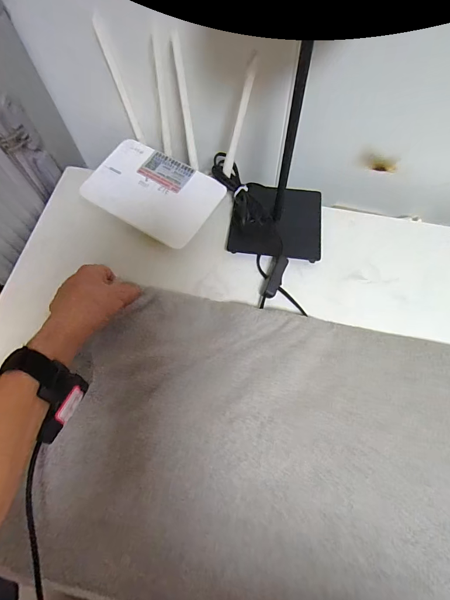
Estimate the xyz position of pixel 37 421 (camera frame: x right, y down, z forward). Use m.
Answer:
(-0.163, 0.105, 0.300)

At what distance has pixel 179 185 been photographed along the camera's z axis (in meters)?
0.51

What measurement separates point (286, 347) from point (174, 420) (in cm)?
15.5

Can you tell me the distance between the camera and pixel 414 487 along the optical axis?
362 mm

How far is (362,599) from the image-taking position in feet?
1.07

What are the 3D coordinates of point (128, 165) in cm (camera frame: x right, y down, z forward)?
(-14.7, -20.5, 52.8)

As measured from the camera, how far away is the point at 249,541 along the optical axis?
346mm

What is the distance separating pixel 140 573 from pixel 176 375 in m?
0.19

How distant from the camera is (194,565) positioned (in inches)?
13.34

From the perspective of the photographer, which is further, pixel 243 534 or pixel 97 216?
pixel 97 216

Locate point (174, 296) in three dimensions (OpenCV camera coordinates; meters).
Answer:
(-0.066, -0.004, 0.454)

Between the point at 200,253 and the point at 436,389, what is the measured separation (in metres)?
0.34

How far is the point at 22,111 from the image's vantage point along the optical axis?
1.476 feet

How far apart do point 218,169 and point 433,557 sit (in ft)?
1.69

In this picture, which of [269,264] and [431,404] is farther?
[269,264]

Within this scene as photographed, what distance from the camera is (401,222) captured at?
50.5 centimetres

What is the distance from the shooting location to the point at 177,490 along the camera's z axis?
1.199 ft

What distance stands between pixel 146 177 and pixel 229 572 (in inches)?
19.64

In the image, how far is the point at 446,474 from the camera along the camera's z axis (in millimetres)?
364

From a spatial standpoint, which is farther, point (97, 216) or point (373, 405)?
point (97, 216)

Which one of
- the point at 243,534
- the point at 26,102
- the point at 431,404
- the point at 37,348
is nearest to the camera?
the point at 37,348

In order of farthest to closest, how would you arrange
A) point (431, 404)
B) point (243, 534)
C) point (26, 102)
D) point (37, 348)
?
point (26, 102)
point (431, 404)
point (243, 534)
point (37, 348)

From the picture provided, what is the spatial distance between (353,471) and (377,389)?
0.10 metres
